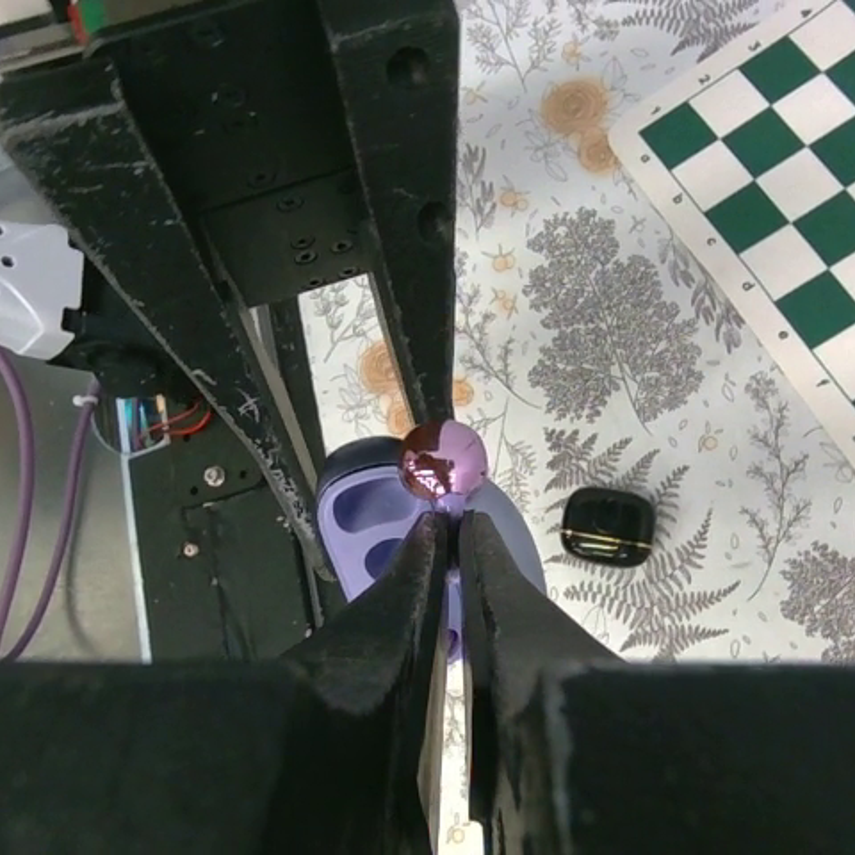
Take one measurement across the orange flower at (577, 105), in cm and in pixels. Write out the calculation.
Real size ≈ 4.4 cm
Edges: (542, 116), (606, 97)
Size in pixels = √((606 - 542)² + (116 - 97)²) = 67 px
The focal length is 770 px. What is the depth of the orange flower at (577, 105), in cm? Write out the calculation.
Depth = focal length · real size / size in pixels = 770 · 4.4 / 67 = 50.6 cm
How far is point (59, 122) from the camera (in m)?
0.119
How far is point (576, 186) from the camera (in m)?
0.516
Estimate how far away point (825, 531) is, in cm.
42.9
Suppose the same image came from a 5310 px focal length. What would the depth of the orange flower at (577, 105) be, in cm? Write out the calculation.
Depth = focal length · real size / size in pixels = 5310 · 4.4 / 67 = 348.7 cm
